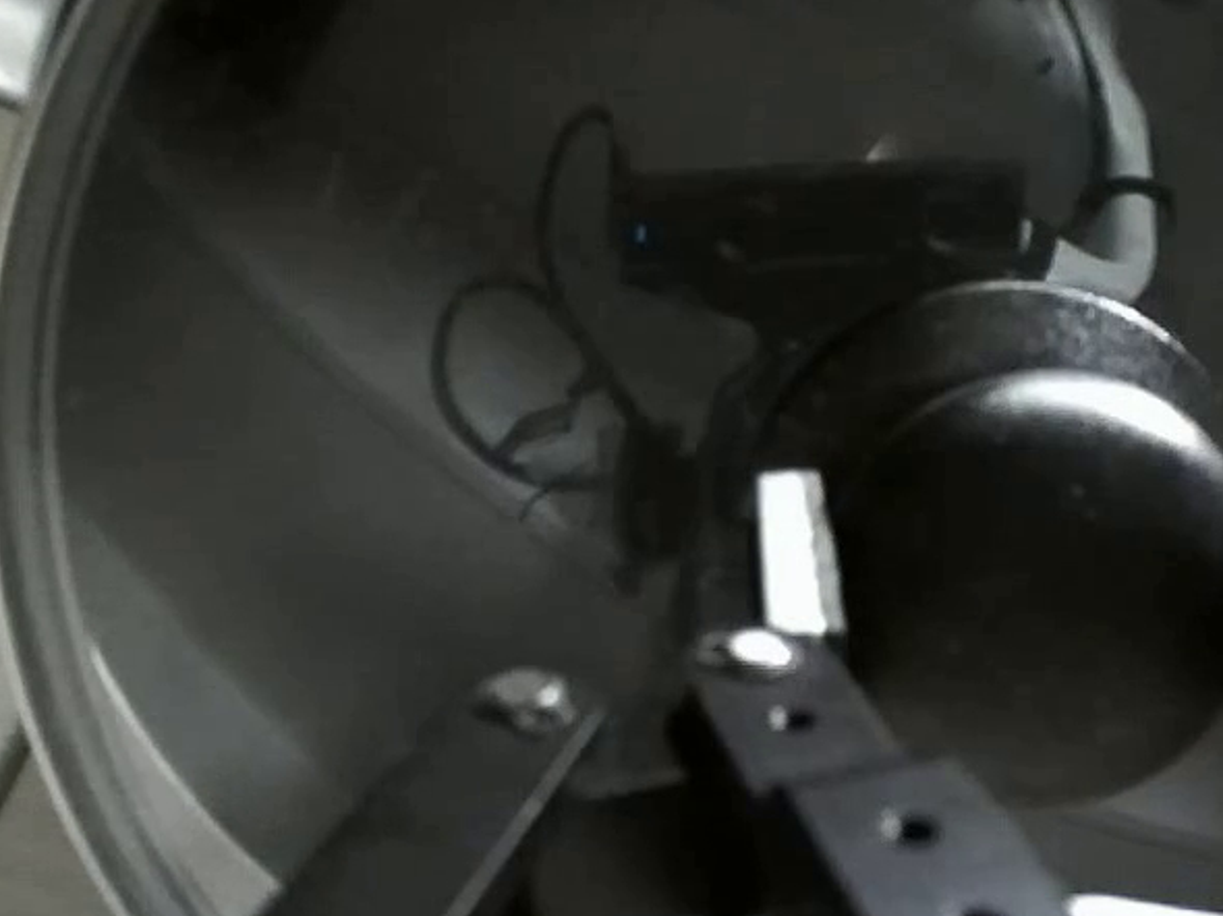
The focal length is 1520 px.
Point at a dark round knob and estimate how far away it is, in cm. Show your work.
Location: (1058, 610)
Edges: (1023, 374), (1084, 798)
Span in the image = √((1084 - 1023)² + (798 - 374)²) = 428 px
Actual span ≈ 4.5 cm
Depth = focal length × actual span / span in the image = 1520 × 4.5 / 428 = 16.0 cm
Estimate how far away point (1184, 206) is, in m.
0.211
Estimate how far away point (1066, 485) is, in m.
0.157
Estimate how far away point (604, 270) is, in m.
0.207
